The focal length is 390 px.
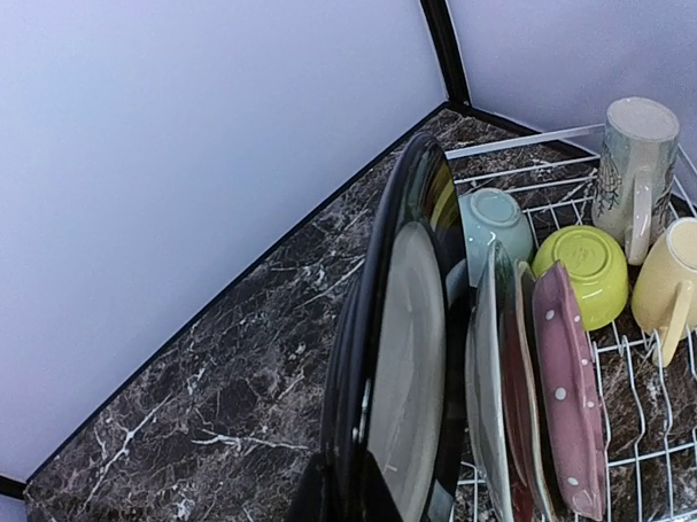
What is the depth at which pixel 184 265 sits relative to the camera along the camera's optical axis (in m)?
0.546

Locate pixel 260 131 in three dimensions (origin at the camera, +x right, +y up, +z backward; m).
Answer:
(-0.122, 0.180, -0.517)

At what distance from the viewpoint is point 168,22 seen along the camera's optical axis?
36.9 centimetres

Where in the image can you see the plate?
[404, 349]

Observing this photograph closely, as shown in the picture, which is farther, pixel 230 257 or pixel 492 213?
pixel 230 257

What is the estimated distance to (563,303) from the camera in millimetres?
198

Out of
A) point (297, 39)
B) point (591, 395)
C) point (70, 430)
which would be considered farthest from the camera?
point (70, 430)

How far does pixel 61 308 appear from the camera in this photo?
1.480 ft

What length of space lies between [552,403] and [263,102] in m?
0.485

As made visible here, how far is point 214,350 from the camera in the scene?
525mm

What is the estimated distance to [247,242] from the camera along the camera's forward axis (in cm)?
59.3

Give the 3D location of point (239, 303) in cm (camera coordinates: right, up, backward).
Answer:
(-15.9, -6.2, -55.9)

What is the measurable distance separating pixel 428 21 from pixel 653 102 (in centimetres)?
41.8

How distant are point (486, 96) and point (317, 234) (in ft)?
1.335

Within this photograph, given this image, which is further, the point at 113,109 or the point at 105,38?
the point at 113,109

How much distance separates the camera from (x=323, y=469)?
79 millimetres

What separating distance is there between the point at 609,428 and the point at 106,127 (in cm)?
62.6

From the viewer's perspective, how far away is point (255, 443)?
0.419 meters
